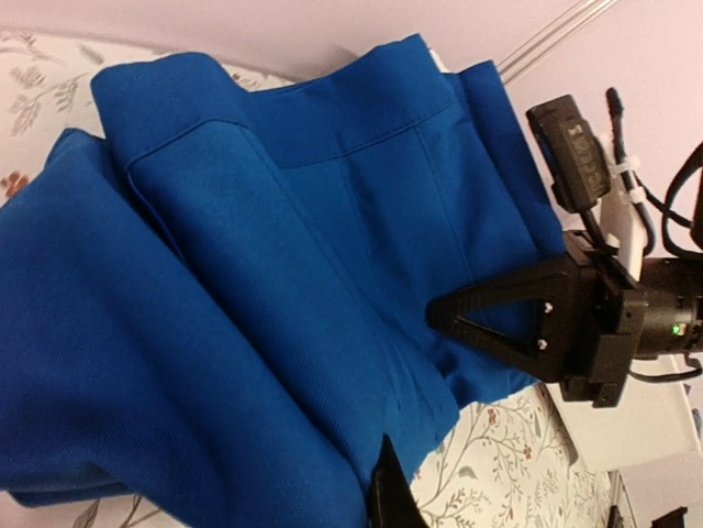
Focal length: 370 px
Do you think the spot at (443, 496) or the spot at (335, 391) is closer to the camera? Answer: the spot at (335, 391)
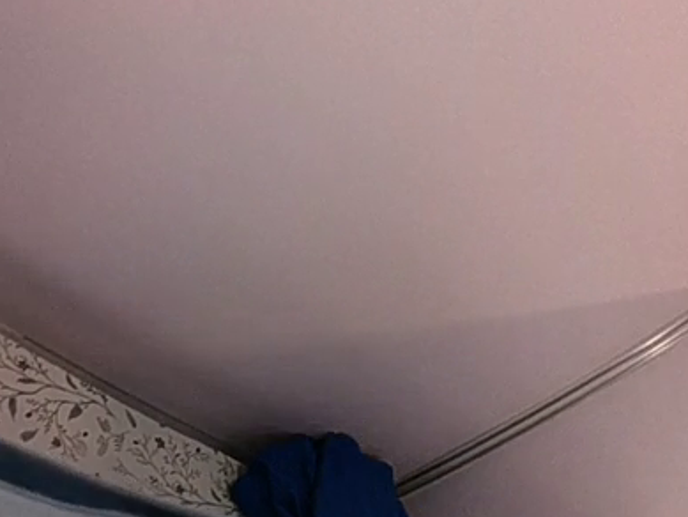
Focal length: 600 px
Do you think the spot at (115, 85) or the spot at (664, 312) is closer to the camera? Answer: the spot at (115, 85)
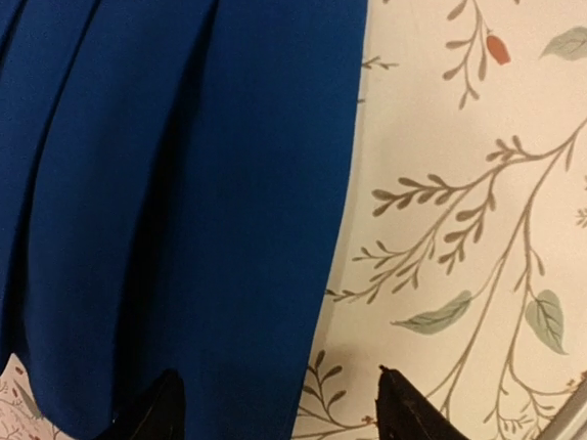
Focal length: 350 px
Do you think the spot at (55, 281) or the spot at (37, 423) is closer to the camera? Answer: the spot at (55, 281)
